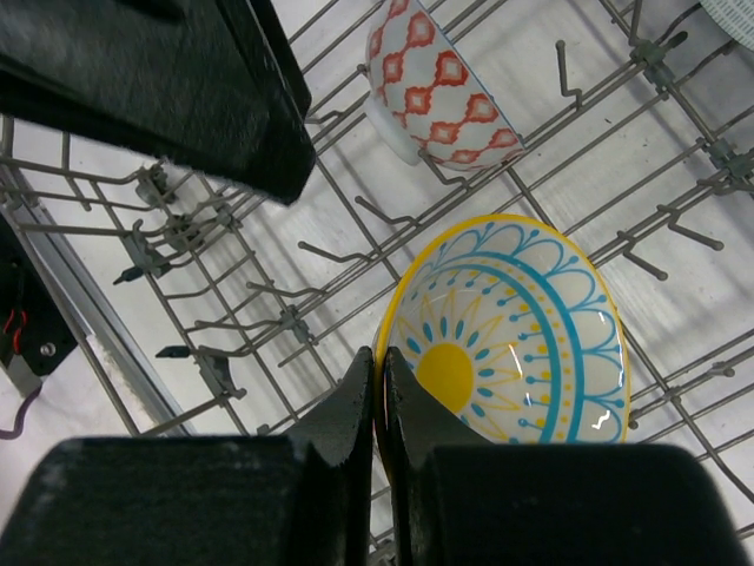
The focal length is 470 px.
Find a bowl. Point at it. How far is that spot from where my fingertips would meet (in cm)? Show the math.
Where the fingertips would meet: pixel (382, 346), depth ≈ 14.9 cm
Bowl: pixel (428, 103), depth ≈ 22.9 cm
Forward = object depth - fingertip depth = 22.9 - 14.9 = 8.0 cm
Right of the fingertips ≈ 2.2 cm
Down from the fingertips ≈ -11.1 cm
Total distance = sqrt(forward^2 + right^2 + down^2) = sqrt(8.0^2 + 2.2^2 + (-11.1)^2) = 13.9 cm
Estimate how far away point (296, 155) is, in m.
0.09
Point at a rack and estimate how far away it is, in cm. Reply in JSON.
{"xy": [634, 165], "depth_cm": 31.8}
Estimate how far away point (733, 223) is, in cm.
30.4
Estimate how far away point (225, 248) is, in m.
0.41
